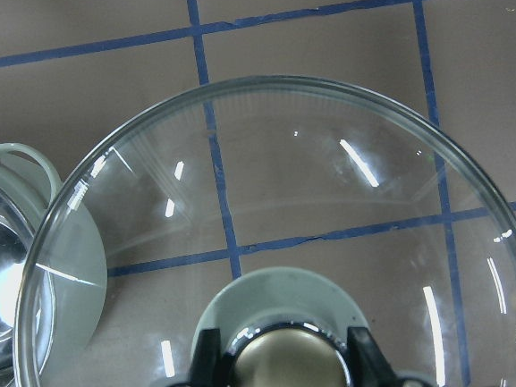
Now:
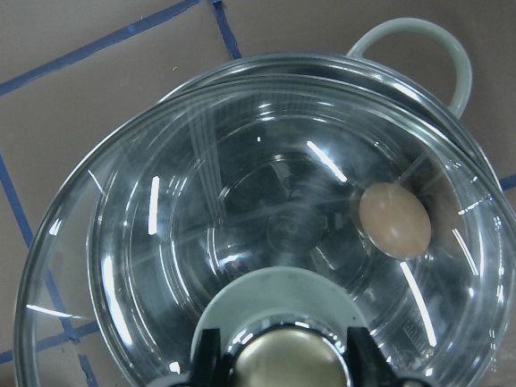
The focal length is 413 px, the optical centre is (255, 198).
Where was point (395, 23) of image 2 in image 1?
[10, 147]
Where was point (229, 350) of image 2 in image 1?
moved
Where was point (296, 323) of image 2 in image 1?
moved
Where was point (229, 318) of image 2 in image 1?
moved
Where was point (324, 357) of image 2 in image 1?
moved
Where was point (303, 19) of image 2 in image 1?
[35, 105]
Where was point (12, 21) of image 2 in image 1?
out of view
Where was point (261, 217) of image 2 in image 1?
out of view
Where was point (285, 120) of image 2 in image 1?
out of view
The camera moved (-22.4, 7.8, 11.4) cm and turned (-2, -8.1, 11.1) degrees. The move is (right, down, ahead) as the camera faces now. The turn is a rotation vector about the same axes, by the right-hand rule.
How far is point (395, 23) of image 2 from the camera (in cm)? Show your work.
Match in image 1: (10, 147)
Lens distortion: small
With the camera's turn undone = (10, 147) rotated by (2, 8.1, -11.1) degrees = (76, 176)
Shift in x = 76 - 395 = -319 px
Pixels from centre = 76 - 255 = -179 px
Depth = (focal length * move right - pixels from centre * move ahead) / shift = (413 * (-22.4) - (-179) * 11.4) / (-319) = (-9251.2 - (-2040.6)) / (-319) = -7210.6 / (-319) = 22.6 cm
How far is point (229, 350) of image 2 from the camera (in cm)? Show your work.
Match in image 1: it moved, so can't triangulate
Depth ≈ 14.3 cm
